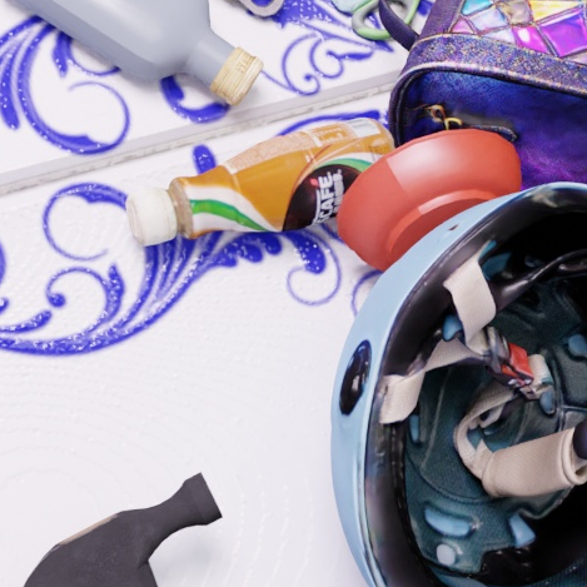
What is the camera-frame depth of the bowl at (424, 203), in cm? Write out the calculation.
Opposite edges: (342, 240), (509, 141)
True size parallel to the image plane ≈ 12.0 cm
Size in pixels = √((509 − 342)² + (240 − 141)²) = 194 px
Focal length ≈ 1150 px
Distance from the camera = focal length × true size / size in pixels = 1150 × 12.0 / 194 = 71.1 cm
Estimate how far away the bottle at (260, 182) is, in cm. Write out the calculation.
Opposite edges: (129, 227), (393, 146)
True size parallel to the image plane ≈ 16.9 cm
Size in pixels = √((393 − 129)² + (227 − 146)²) = 276 px
Distance from the camera = focal length × true size / size in pixels = 1150 × 16.9 / 276 = 70.4 cm
